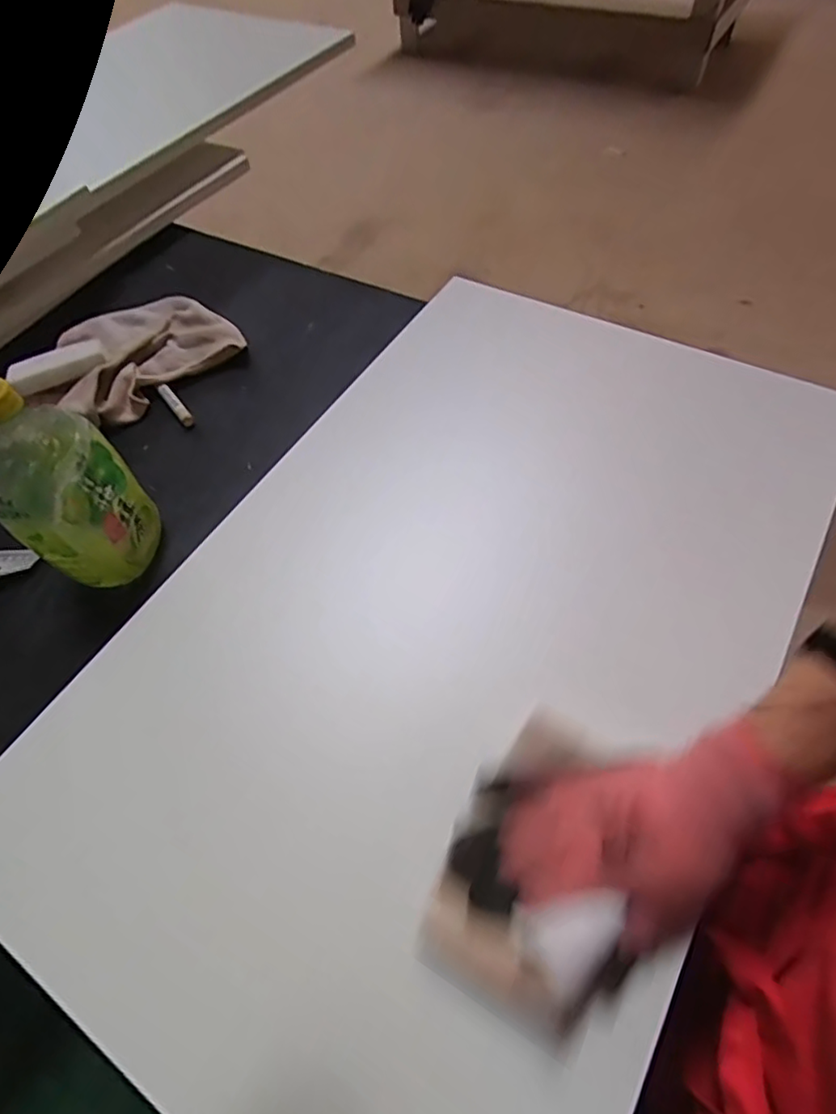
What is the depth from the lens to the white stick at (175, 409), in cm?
62.6
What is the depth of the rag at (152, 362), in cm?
66.0
